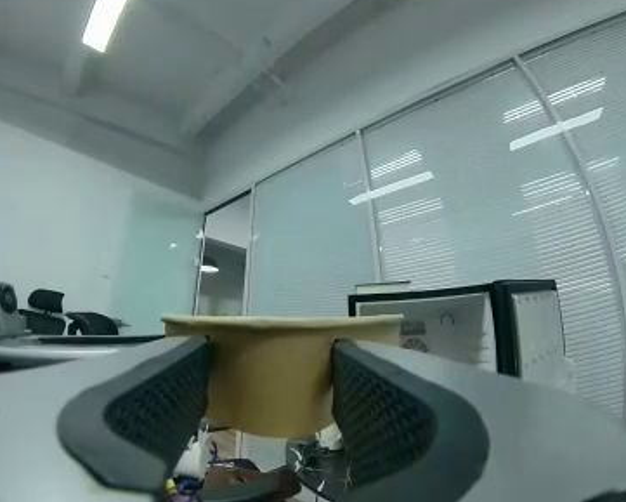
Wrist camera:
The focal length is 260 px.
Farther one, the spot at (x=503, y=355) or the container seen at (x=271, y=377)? spot at (x=503, y=355)
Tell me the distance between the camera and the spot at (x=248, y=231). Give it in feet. 7.4
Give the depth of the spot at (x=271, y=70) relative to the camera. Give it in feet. 7.0
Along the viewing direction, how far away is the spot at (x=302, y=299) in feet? 5.6
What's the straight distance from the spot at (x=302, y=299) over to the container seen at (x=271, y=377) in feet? 5.3
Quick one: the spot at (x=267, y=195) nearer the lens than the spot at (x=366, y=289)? No.
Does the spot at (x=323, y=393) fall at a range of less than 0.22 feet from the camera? No.
